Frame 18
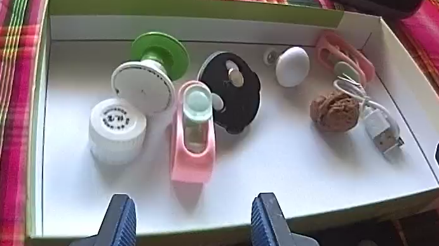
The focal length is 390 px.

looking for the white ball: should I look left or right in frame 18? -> Right
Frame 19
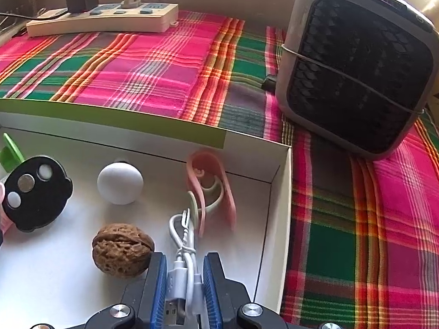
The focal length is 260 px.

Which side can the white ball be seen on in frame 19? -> Left
